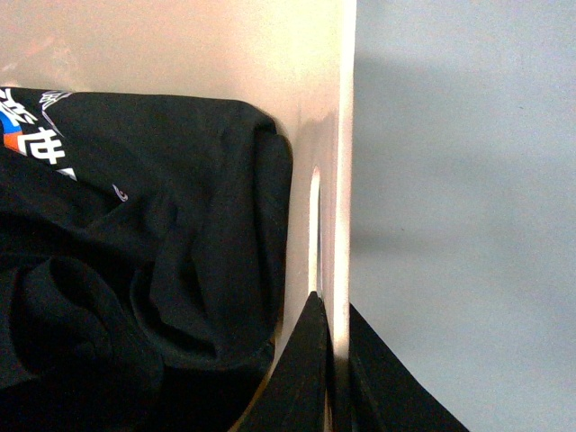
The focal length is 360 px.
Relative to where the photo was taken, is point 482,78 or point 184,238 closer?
point 184,238

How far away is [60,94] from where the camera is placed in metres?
0.245

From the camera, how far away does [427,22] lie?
0.352 metres

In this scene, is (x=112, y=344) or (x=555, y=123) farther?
(x=555, y=123)

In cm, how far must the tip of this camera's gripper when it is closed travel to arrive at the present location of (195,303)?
13.5

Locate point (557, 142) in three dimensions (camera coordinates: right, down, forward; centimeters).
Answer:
(26.4, -7.7, 34.8)

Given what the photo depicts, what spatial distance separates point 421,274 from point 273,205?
0.184m

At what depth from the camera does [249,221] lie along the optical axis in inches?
8.43

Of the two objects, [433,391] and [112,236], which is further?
[433,391]

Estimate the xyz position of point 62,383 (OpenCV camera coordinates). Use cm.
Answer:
(-14.6, 10.6, 22.9)

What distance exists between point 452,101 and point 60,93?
1.096ft

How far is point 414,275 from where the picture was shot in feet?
1.088

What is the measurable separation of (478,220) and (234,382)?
0.857ft

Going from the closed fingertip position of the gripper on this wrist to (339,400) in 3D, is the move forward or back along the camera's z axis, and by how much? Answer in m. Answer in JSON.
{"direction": "back", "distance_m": 0.024}

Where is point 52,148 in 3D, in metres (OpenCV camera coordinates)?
(-0.170, -0.052, 0.256)

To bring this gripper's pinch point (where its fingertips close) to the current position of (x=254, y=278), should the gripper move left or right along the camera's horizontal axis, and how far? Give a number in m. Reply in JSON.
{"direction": "left", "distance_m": 0.028}

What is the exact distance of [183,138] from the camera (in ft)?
0.784

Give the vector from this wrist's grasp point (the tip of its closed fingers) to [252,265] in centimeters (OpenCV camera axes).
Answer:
(-2.9, 0.4, 11.0)

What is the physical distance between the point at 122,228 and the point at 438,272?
0.273 m

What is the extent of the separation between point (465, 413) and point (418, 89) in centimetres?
30.5

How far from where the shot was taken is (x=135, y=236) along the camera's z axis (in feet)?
0.839

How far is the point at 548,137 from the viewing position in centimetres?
34.8

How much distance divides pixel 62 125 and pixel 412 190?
29.1cm

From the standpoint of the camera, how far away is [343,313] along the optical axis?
7.8cm

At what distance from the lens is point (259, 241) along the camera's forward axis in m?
0.218
